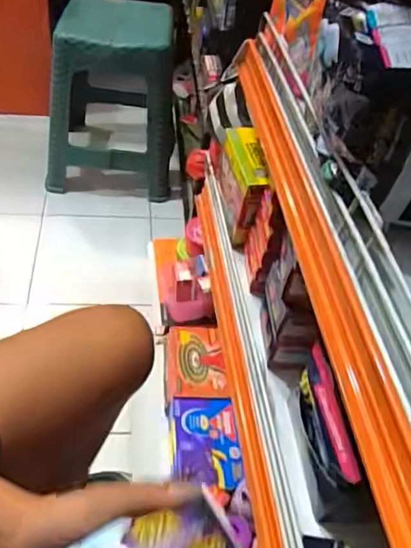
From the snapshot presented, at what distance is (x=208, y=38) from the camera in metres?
1.040

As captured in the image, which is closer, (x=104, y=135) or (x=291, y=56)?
(x=291, y=56)

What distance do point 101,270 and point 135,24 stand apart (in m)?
0.641

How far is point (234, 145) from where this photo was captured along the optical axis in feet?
1.856

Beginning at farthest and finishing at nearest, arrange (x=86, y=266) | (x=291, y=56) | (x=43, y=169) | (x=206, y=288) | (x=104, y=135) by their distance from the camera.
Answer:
(x=104, y=135)
(x=43, y=169)
(x=86, y=266)
(x=206, y=288)
(x=291, y=56)

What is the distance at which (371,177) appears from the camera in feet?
1.035

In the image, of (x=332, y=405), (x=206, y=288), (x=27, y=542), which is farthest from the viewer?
(x=206, y=288)

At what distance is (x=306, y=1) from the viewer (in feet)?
1.384

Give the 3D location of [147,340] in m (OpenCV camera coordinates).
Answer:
(-0.064, 0.071, 0.540)

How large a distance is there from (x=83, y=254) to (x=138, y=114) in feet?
1.871

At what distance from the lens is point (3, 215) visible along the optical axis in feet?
4.249

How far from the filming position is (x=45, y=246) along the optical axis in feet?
4.154

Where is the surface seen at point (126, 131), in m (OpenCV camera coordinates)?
(-0.274, -0.493, 1.619)

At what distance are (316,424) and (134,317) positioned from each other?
0.221 meters

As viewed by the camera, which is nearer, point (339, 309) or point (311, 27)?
point (339, 309)

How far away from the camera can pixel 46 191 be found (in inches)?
52.62

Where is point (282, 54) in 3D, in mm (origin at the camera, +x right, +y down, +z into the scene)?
(72, -205, 441)

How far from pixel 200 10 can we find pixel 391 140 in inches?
41.84

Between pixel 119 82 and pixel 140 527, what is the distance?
145.8cm

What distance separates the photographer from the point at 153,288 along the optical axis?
48.98 inches

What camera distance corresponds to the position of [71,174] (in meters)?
1.383

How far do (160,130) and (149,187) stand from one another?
1.529 feet

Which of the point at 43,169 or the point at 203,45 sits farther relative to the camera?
the point at 43,169
